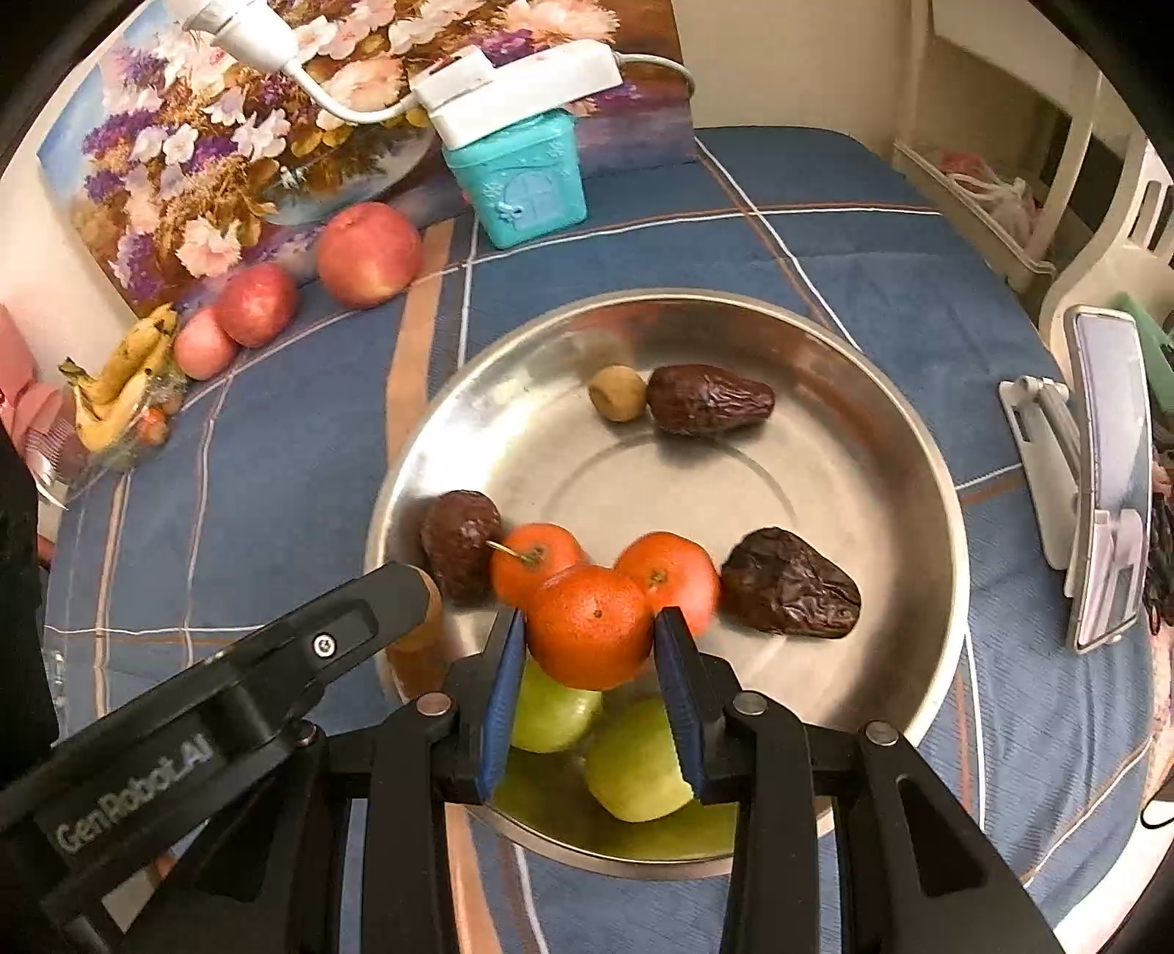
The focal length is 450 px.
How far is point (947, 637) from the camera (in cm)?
11.2
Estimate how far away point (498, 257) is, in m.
0.265
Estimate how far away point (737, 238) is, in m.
0.236
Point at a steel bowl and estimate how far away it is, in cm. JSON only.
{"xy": [880, 411], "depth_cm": 15.2}
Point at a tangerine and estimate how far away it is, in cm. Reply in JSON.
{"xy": [591, 624], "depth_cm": 11.5}
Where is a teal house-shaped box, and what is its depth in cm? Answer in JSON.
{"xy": [524, 183], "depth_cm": 22.7}
